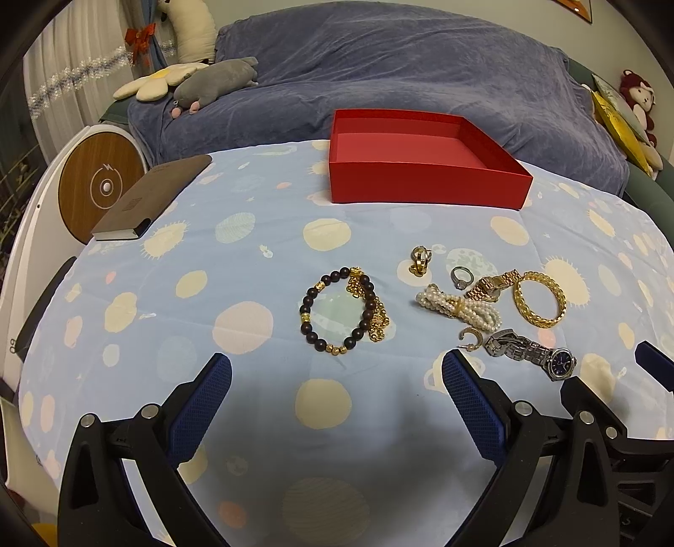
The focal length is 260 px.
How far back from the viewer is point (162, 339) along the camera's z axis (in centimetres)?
17.7

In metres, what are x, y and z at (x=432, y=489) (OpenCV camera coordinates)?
(0.053, 0.117, 0.107)

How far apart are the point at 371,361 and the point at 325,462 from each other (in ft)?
0.232

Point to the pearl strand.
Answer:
(459, 309)

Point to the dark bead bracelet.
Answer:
(337,309)

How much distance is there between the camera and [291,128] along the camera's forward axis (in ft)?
2.450

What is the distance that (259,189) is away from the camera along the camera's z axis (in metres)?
0.305

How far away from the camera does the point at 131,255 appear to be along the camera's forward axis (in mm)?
248

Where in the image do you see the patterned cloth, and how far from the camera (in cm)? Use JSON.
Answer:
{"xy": [211, 269], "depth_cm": 22.3}

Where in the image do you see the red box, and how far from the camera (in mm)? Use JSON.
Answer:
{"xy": [426, 157], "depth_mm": 345}

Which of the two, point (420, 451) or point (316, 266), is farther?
point (316, 266)

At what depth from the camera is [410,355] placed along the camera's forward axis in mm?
164

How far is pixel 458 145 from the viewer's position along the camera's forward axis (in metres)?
0.380

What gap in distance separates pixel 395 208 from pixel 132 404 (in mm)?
307

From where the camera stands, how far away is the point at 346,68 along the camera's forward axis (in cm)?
86.3

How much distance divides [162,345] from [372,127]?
44.9 cm

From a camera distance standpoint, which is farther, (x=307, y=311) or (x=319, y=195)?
(x=319, y=195)

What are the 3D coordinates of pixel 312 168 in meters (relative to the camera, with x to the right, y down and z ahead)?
(-0.036, -0.158, 0.334)

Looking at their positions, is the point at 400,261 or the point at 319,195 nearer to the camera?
the point at 400,261

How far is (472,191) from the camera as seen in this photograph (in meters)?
0.251

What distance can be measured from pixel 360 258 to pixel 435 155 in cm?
25.7
